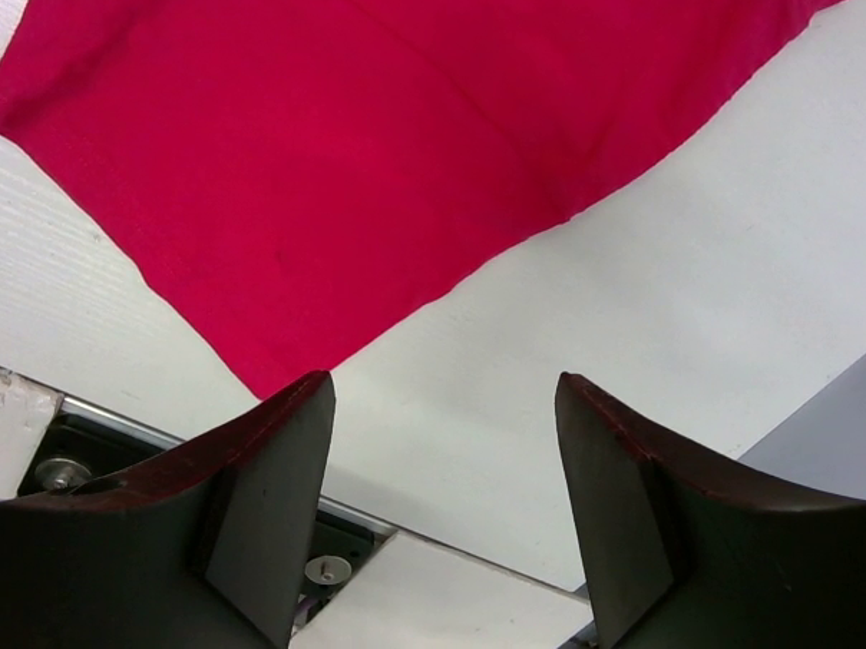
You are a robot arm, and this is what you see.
Input: Is the robot's tool lined up with the red cloth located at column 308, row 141, allowing 4 centimetres of error? (Y/N)
Output: N.
Input: Please estimate how far the red cloth lies ahead of the gripper tips along its pointing axis. [centimetres]
Output: 11.9 centimetres.
